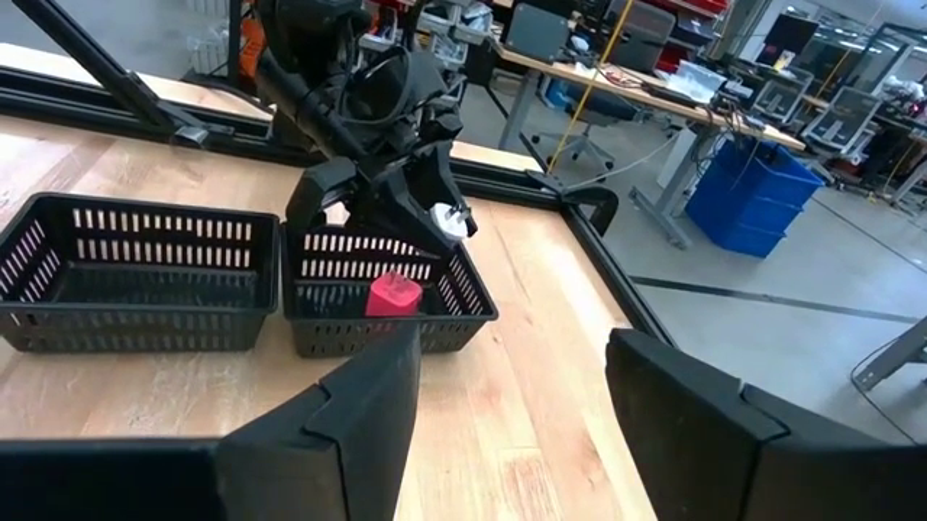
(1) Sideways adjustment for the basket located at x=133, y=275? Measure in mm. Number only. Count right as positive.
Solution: -255
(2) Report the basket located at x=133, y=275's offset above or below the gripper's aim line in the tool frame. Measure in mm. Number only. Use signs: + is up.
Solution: -72
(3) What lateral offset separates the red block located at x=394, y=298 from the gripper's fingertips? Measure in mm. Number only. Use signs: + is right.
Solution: -64
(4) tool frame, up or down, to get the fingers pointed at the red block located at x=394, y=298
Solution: down
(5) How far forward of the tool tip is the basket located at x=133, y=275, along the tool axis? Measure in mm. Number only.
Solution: 218
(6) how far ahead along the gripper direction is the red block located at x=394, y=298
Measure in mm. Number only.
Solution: 217
